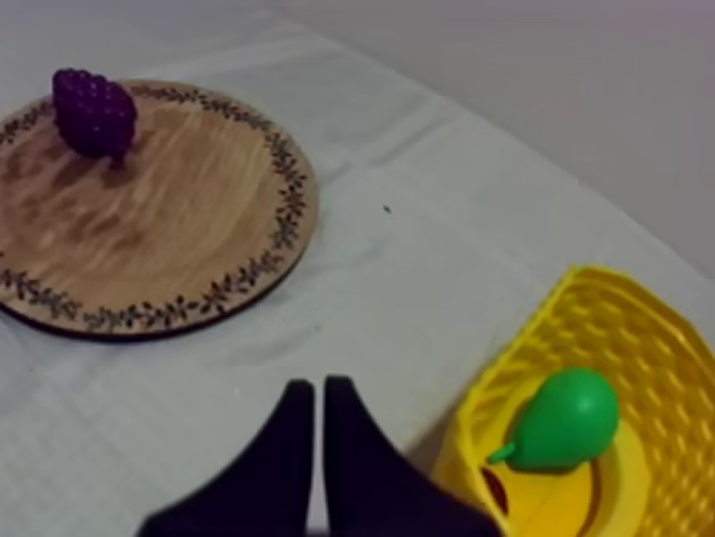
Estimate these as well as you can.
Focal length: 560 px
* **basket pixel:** [688, 373]
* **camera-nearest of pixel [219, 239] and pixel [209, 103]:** pixel [219, 239]
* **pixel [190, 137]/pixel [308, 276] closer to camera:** pixel [308, 276]
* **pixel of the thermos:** no thermos in view
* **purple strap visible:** no
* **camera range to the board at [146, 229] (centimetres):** 38.7
